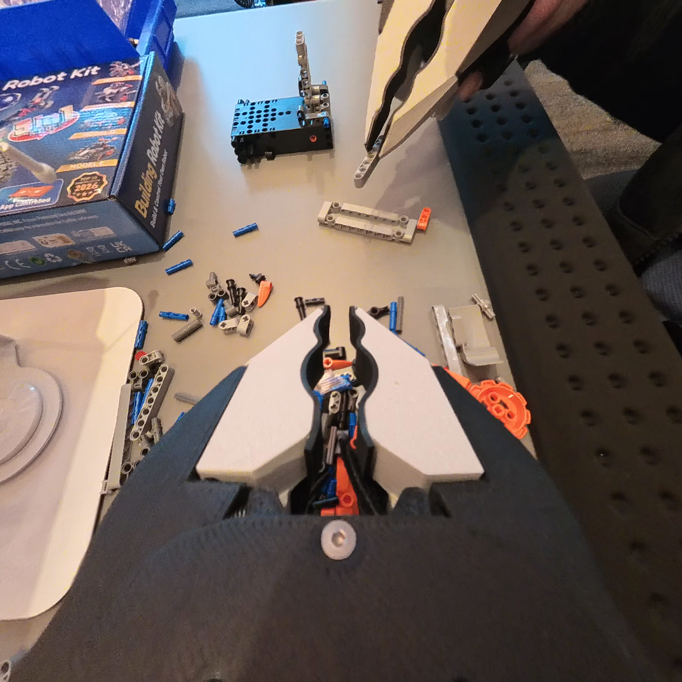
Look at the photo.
Which one is closer up, the spot at pixel 626,141 or the spot at pixel 23,562? Answer in a sentence.
That would be the spot at pixel 23,562.
How far does the camera sit from the spot at pixel 166,80? Answer in a sentence.
It's about 32.2 cm away.
When you look at this picture and think about how far things are from the camera, which would you say is nearer, the spot at pixel 362,73 or the spot at pixel 461,267? Tell me briefly.
Should be the spot at pixel 461,267.
Determine whether the spot at pixel 50,220 is positioned at a distance of less than 9 cm from the camera.
No
